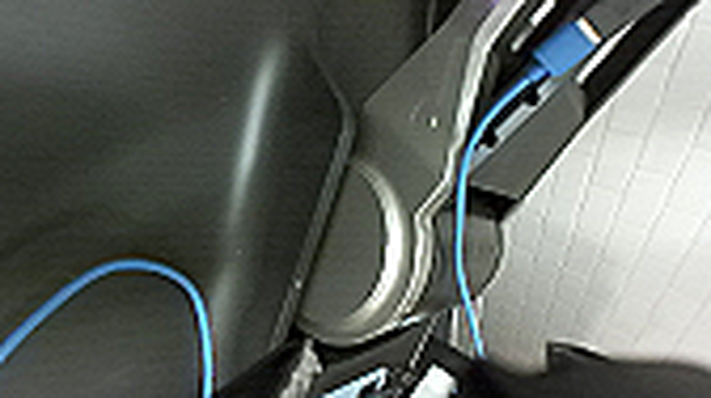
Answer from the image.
Query: Tell me how much more distant the spot at pixel (687, 298) is than the spot at pixel (184, 171). Reply in plain English.
Result: Behind the spot at pixel (184, 171), at a greater camera distance, sits the spot at pixel (687, 298), by 0.735 m.
Query: Tell me how much more distant the spot at pixel (340, 357) is than the spot at pixel (150, 129). Reply in plain English.
Result: Behind the spot at pixel (150, 129), at a greater camera distance, sits the spot at pixel (340, 357), by 0.115 m.
Query: Tell me how much more distant the spot at pixel (577, 218) is than the spot at pixel (116, 264). Reply in plain English.
Result: Behind the spot at pixel (116, 264), at a greater camera distance, sits the spot at pixel (577, 218), by 0.844 m.
Query: What distance is there between the spot at pixel (577, 218) and the spot at pixel (184, 171)? Reply in plain English.
Result: From the spot at pixel (577, 218) to the spot at pixel (184, 171) it is 1.070 m.
Query: Quick one: depth of the spot at pixel (272, 150)? Reply in plain English.
Result: The estimated depth of the spot at pixel (272, 150) from the camera is 0.223 m.
Query: how far the spot at pixel (116, 264) from the spot at pixel (150, 129)
Reply in plain English.
Result: The straight-line distance between the spot at pixel (116, 264) and the spot at pixel (150, 129) is 0.064 m.
